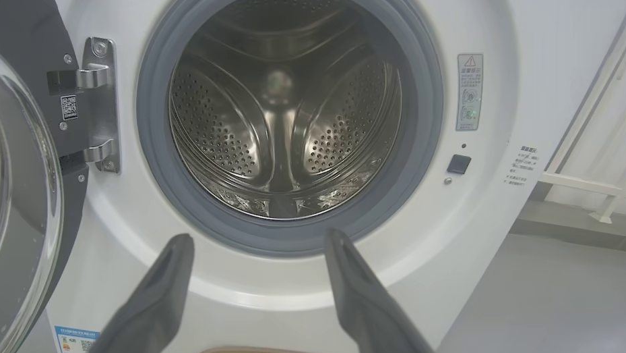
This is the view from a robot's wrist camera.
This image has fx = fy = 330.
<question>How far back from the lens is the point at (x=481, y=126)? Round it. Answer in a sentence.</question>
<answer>The point at (x=481, y=126) has a depth from the camera of 38 centimeters.</answer>
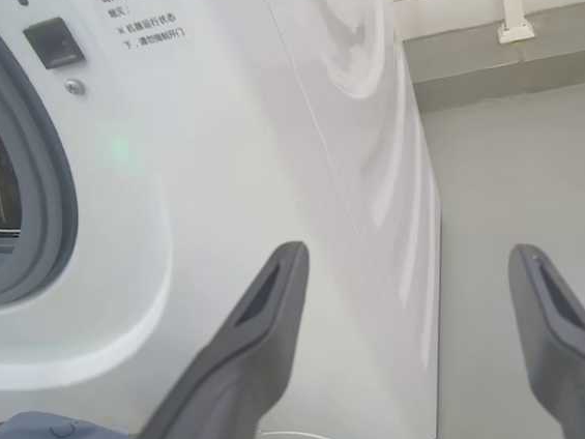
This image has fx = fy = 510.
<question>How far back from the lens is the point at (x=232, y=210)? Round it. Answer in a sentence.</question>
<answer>The point at (x=232, y=210) has a depth from the camera of 28 centimeters.</answer>
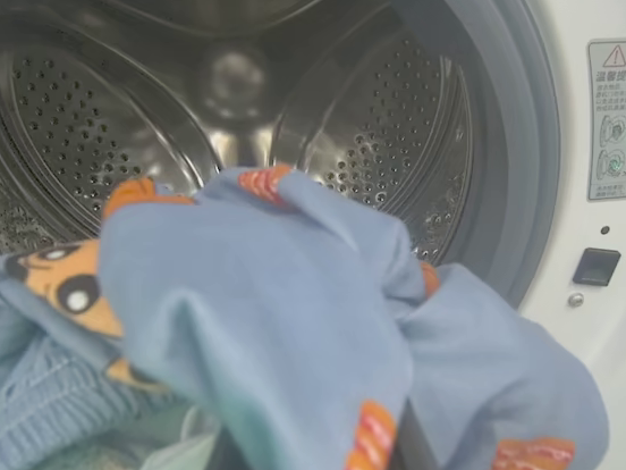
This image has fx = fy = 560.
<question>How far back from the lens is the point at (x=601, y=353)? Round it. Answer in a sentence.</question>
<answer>The point at (x=601, y=353) has a depth from the camera of 32 centimeters.</answer>
